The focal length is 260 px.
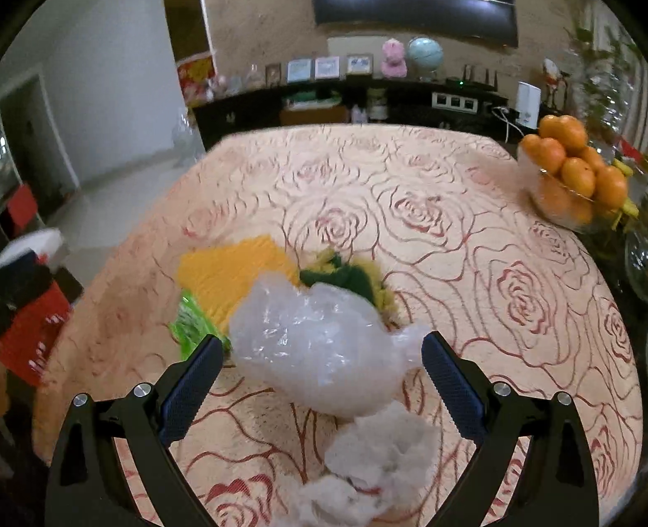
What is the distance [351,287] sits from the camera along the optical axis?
0.521 feet

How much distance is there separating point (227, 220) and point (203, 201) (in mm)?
80

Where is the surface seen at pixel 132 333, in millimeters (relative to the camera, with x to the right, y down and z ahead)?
(-176, 64, 181)

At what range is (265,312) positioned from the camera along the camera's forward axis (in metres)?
0.114

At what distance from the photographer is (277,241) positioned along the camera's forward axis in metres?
0.247

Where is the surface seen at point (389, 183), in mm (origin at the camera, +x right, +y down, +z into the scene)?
(84, -102, 309)

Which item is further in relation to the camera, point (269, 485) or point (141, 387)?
point (269, 485)

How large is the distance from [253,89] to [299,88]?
25.1 cm

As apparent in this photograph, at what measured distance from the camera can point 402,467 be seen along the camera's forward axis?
0.079 meters

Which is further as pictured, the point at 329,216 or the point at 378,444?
the point at 329,216

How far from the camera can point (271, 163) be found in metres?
0.388

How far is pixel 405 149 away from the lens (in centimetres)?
38.8

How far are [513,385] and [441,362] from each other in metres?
0.100

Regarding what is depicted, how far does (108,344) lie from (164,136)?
228.3 centimetres

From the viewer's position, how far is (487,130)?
94.1 cm

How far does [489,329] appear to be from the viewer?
0.158 m

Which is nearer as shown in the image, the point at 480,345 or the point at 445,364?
the point at 445,364

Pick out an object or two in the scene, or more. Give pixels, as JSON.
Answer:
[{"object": "clear bag", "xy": [320, 343]}]
